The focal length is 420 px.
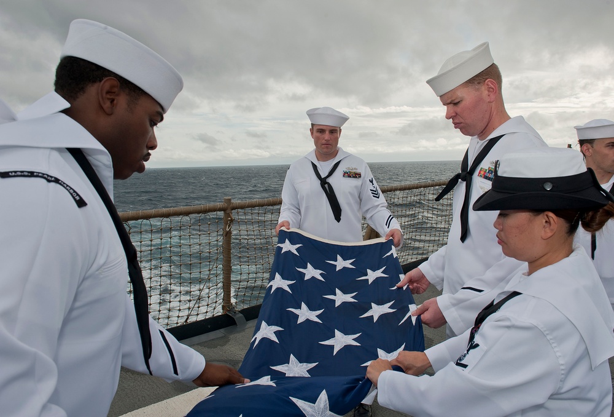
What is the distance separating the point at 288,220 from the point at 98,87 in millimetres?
2710

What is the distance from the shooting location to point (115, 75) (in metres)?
1.21

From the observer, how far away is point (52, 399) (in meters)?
1.04

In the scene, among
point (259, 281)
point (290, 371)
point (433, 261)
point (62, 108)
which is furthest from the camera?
point (259, 281)

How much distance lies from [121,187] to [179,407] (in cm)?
6821

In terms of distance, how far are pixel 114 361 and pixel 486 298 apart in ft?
5.23

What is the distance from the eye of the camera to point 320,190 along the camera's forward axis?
3994mm

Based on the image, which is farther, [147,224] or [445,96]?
[147,224]

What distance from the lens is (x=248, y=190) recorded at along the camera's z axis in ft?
162

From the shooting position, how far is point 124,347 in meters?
1.50

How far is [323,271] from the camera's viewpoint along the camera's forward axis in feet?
10.3

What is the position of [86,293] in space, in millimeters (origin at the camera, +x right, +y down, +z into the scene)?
(-530, 203, 1018)

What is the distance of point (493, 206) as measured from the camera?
1.41 meters

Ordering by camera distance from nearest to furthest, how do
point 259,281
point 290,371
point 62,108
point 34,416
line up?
point 34,416 → point 62,108 → point 290,371 → point 259,281

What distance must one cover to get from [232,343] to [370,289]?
59.6 inches

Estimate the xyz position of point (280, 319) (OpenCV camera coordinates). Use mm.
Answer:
(-161, 670, 2564)

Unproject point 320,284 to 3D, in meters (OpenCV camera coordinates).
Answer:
(0.10, 0.53, 2.98)

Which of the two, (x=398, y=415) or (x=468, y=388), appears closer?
(x=468, y=388)

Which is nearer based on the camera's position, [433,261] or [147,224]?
[433,261]

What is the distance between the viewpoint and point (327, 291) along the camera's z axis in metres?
2.91

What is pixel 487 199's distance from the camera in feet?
4.74

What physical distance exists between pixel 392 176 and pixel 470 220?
7022 centimetres

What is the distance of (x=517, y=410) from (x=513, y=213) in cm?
60
